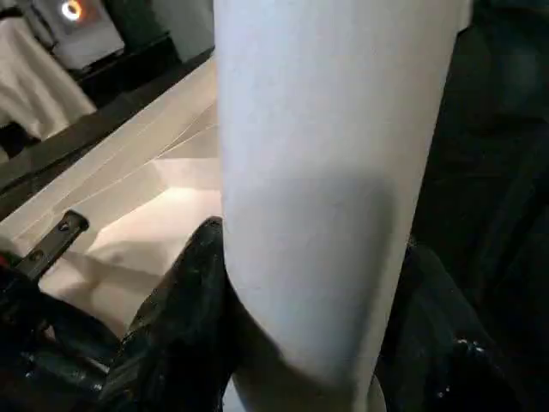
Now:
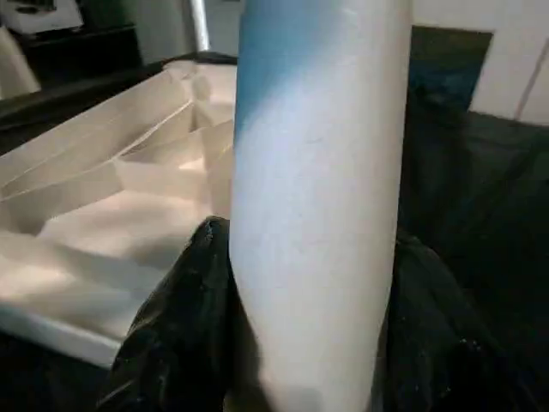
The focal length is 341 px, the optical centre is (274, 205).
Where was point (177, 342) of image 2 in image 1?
on the gripper
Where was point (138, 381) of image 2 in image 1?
on the gripper
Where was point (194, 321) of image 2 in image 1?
on the gripper
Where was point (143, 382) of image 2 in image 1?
on the gripper
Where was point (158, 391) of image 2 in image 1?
on the gripper
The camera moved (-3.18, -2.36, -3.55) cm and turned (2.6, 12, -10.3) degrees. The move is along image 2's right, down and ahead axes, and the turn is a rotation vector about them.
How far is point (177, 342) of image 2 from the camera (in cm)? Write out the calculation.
In image 1: it moves with the camera, so can't triangulate
Depth by eye: about 5.7 cm
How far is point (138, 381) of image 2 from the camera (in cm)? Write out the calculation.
In image 1: it moves with the camera, so can't triangulate
Depth by eye: about 5.1 cm
